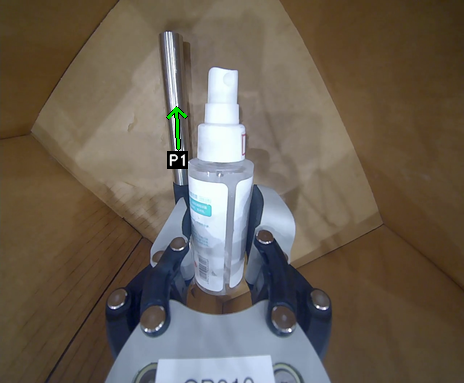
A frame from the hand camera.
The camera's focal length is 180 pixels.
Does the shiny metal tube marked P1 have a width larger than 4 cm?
No.
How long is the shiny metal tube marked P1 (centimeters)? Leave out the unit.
11.1
